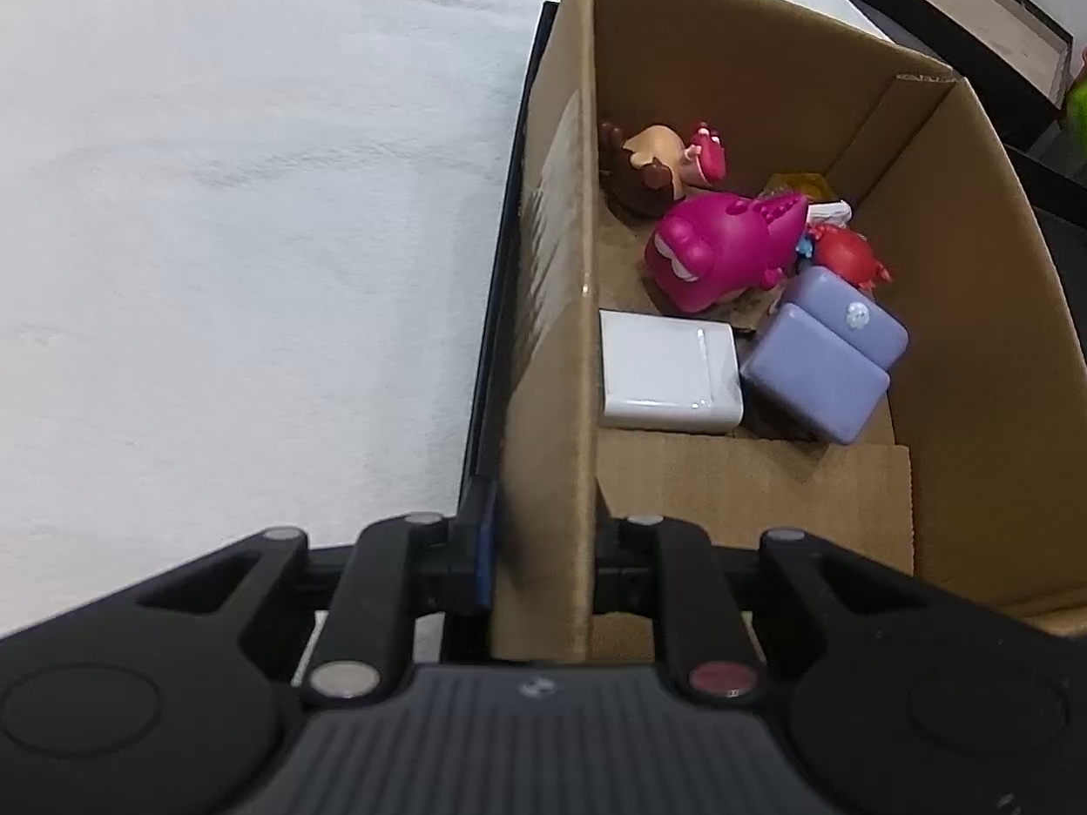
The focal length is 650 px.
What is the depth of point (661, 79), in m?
0.21
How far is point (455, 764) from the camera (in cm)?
4.7
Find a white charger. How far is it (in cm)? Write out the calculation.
Pixel: (666, 373)
Opposite edges: (667, 429), (674, 318)
Size in the image = √((674 - 667)² + (429 - 318)²) = 111 px
Physical size ≈ 3.5 cm
Depth = focal length · physical size / size in the image = 650 · 3.5 / 111 = 20.5 cm
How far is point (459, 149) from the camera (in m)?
0.26
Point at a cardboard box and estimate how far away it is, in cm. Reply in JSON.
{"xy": [981, 487], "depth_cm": 16.5}
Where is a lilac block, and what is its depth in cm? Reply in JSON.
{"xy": [802, 365], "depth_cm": 18.1}
